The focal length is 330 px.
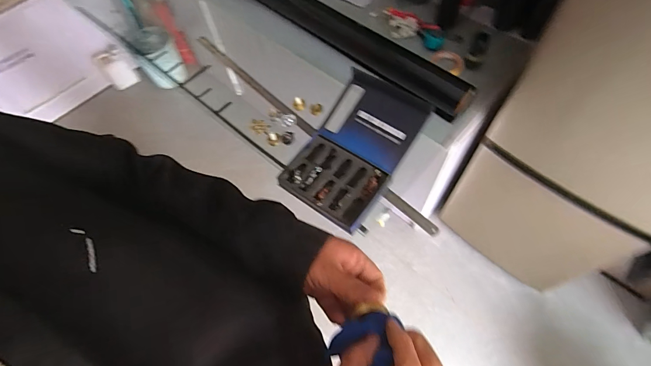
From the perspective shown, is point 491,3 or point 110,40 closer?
point 491,3

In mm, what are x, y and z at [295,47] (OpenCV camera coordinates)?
(-111, -511, 1252)

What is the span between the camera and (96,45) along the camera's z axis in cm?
196.9

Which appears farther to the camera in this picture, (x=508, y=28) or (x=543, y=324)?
(x=543, y=324)

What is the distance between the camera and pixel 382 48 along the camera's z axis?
1.045m

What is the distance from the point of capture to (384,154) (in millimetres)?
862

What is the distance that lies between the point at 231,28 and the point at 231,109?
33.4cm

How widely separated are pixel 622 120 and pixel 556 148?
0.564 ft

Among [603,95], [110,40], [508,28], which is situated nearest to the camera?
[603,95]

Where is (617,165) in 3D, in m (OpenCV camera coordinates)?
(0.858, -0.052, 0.979)

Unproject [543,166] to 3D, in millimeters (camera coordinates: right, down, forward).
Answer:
(721, -55, 1100)

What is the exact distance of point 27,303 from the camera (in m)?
0.153

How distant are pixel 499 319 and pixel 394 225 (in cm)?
56.0

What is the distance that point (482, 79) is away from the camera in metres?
1.006

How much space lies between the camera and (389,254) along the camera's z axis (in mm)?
1528

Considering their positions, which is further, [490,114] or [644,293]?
[644,293]

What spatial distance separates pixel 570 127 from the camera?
40.94 inches

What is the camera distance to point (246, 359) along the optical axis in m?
0.263

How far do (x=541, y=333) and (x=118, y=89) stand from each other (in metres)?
2.654

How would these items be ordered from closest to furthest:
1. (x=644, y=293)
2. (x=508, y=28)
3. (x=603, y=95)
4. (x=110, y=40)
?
(x=603, y=95), (x=508, y=28), (x=644, y=293), (x=110, y=40)

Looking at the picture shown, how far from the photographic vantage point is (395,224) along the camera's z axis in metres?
1.547

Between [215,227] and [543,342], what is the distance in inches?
56.35

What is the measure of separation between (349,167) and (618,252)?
784 mm
